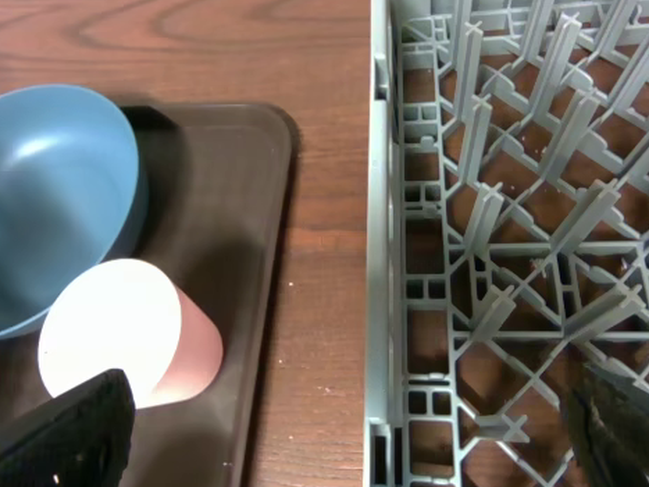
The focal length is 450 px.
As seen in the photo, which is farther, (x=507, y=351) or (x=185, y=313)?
(x=507, y=351)

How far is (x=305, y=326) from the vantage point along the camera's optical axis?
30.1 cm

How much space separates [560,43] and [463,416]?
22.2 centimetres

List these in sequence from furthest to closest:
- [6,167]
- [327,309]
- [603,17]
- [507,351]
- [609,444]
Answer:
[6,167], [603,17], [327,309], [507,351], [609,444]

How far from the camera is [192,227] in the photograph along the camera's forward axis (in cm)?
34.4

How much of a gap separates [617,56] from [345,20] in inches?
8.74

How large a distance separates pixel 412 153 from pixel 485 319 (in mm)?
140

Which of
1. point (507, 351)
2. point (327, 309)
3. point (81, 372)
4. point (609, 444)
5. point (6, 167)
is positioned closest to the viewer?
point (609, 444)

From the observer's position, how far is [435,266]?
293 millimetres

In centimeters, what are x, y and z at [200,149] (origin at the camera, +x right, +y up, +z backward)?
(-10.0, 7.6, -37.1)

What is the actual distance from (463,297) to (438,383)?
0.055 meters

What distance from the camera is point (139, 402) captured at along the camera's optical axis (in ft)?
0.716

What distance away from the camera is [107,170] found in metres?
0.372

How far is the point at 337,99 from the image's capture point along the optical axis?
36.9 centimetres

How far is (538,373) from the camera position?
0.244m

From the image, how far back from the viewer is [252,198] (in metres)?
0.344

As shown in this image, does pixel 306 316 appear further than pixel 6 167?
No

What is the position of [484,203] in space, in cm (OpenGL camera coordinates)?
(7.7, 1.9, -21.5)

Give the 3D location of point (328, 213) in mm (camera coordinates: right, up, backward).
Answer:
(3, 22, -330)

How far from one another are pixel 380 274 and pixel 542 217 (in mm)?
157

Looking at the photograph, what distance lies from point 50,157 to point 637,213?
45.1 centimetres

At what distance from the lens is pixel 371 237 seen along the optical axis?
0.206 m

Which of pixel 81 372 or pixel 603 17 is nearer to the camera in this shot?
pixel 81 372
